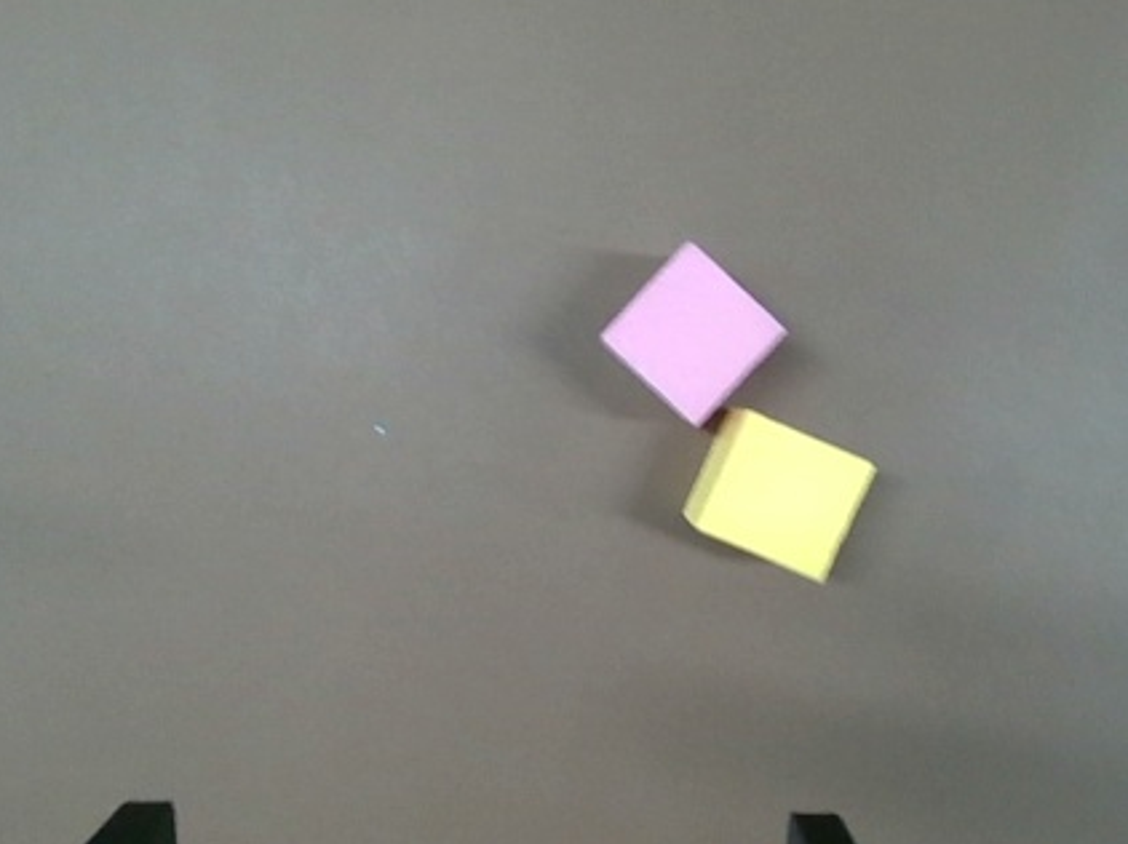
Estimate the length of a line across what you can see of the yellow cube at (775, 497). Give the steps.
Physical span ≈ 6.0 cm
Opposite edges: (752, 553), (803, 433)
Span in pixels = √((803 - 752)² + (553 - 433)²) = 130 px
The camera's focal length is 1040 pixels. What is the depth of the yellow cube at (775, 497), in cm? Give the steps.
Depth = focal length · physical span / span in pixels = 1040 · 6.0 / 130 = 48.0 cm
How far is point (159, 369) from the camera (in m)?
0.543
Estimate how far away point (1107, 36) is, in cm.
51.3
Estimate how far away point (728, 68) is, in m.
0.521
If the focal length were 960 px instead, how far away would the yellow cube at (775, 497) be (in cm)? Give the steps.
Depth = focal length · physical span / span in pixels = 960 · 6.0 / 130 = 44.3 cm
